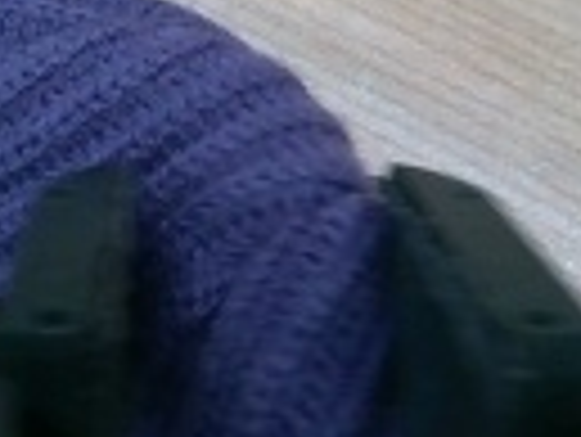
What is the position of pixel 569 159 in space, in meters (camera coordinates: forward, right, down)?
(0.125, 0.034, -0.007)

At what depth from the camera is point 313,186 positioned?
0.327 ft

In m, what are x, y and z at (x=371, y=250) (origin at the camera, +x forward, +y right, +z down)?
(0.098, 0.008, 0.003)

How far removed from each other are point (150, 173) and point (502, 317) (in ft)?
0.133

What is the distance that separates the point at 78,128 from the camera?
0.334ft

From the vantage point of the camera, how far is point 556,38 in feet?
0.421

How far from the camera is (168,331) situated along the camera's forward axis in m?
0.096

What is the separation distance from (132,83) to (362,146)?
30mm

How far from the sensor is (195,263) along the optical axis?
9.7 centimetres

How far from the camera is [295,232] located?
9.8 cm

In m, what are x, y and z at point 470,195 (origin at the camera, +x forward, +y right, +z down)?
(0.096, 0.017, -0.002)

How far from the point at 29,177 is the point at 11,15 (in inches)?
0.81

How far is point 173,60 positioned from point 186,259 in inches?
0.89

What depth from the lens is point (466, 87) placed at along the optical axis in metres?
0.127

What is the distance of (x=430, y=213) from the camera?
93 millimetres

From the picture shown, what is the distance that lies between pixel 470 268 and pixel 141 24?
1.85 inches

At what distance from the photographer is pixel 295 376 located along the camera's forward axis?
0.304ft

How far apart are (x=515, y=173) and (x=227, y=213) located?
43mm
